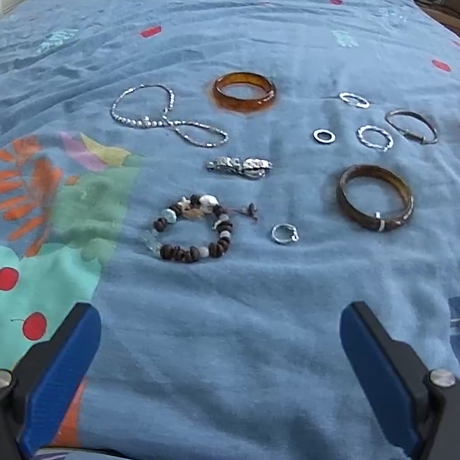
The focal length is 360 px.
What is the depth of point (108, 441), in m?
0.171
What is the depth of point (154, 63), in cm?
45.0
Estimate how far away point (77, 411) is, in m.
0.178
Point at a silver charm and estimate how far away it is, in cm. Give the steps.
Pixel: (246, 168)
Endpoints: (206, 164), (269, 170)
Apparent size = √((269 - 206)² + (170 - 164)²) = 63 px
Real size ≈ 5.8 cm
Depth = focal length · real size / apparent size = 360 · 5.8 / 63 = 33.1 cm
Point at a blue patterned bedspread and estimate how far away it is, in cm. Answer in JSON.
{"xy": [227, 437], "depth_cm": 17.8}
